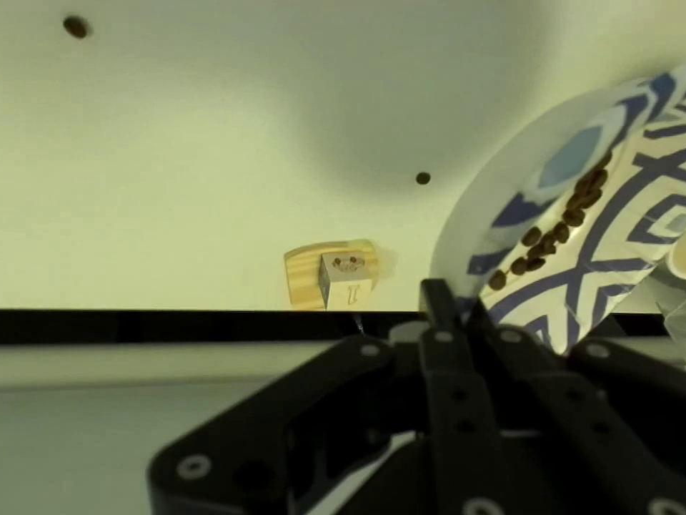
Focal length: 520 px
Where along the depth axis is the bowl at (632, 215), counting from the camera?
The bowl at (632, 215) sits about 205 mm away.
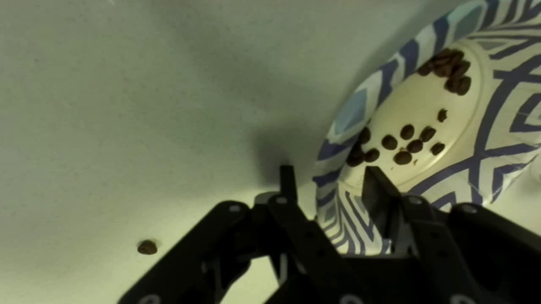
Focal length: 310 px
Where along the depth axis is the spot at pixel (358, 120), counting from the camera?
The spot at pixel (358, 120) sits about 120 mm away.
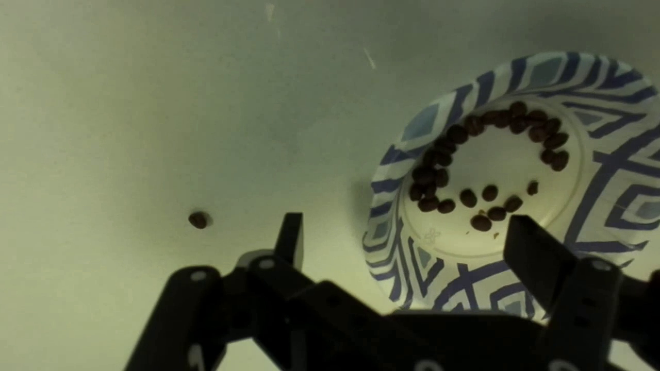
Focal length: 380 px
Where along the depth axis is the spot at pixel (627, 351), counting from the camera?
The spot at pixel (627, 351) sits about 299 mm away.
